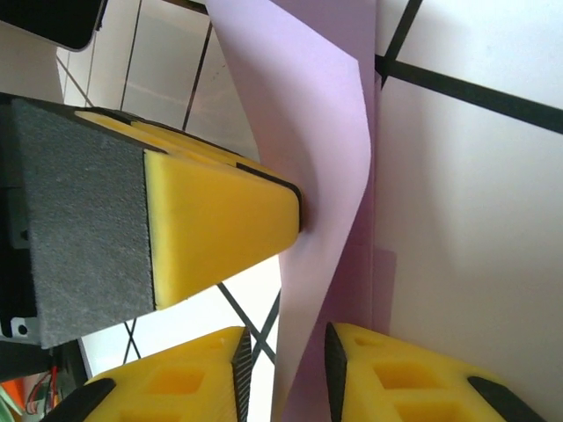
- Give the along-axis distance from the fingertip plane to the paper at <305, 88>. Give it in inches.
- Around 2.0 in.
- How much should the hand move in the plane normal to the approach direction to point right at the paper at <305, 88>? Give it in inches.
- Right: 0.2 in, then up: 2.3 in.
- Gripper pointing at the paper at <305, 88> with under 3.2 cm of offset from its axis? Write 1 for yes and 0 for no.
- 0
